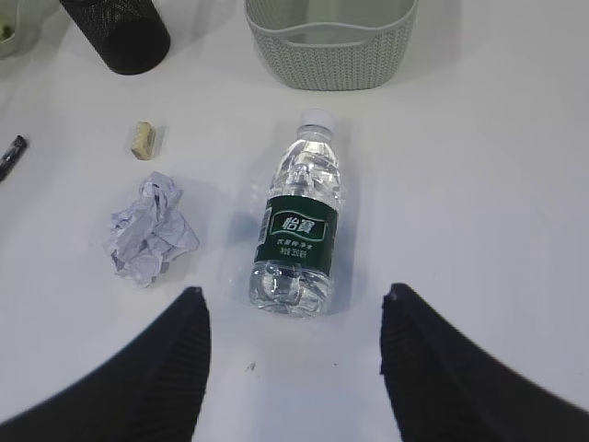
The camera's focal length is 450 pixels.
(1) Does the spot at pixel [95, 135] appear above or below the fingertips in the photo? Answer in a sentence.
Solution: In the photo, the spot at pixel [95, 135] is above the fingertips.
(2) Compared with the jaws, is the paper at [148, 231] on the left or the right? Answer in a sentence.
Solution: The side of the gripper that the paper at [148, 231] is on is the left.
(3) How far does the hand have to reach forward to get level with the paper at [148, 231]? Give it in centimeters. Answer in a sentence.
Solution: To be level with the paper at [148, 231], the gripper must still advance 23.1 cm.
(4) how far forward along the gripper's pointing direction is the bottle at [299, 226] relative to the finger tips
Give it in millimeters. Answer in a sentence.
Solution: Depth-wise, along the approach, the bottle at [299, 226] lies in front of the fingers by 202 mm.
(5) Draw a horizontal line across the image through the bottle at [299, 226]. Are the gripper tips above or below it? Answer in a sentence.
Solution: In the image, the gripper tips are below the bottle at [299, 226].
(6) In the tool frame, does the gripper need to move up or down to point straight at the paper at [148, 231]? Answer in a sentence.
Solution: In gripper coordinates, the vertical direction toward the paper at [148, 231] is down.
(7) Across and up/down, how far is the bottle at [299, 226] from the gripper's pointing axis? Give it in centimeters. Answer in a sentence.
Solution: The alignment correction needed for the bottle at [299, 226] in gripper coordinates is 0.9 cm right and 8.2 cm down.
